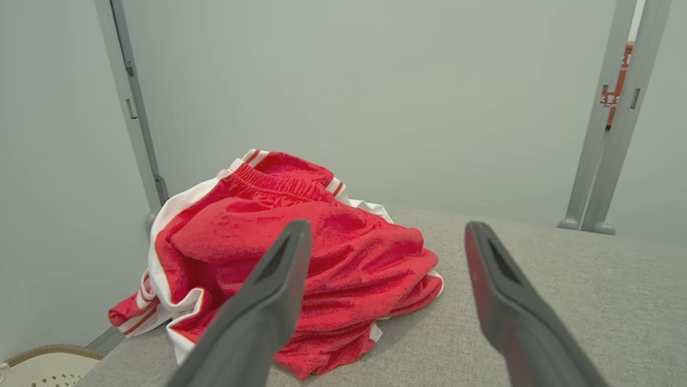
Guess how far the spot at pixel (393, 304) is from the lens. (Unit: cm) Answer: 26.9
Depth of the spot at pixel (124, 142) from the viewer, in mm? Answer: 704
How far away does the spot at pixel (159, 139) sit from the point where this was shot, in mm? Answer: 978
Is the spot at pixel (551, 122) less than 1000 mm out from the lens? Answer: yes
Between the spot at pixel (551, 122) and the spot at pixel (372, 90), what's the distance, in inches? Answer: 13.7
